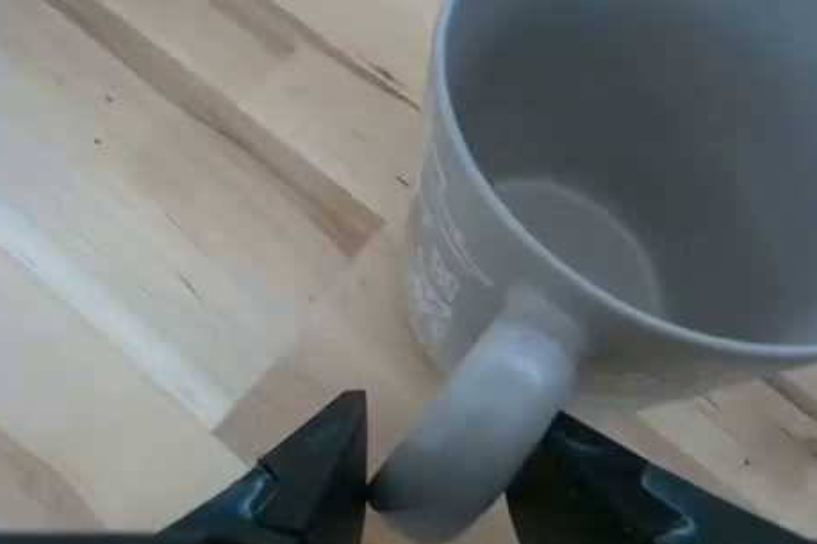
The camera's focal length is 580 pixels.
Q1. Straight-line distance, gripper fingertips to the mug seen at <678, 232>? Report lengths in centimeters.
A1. Roughly 10.6 cm

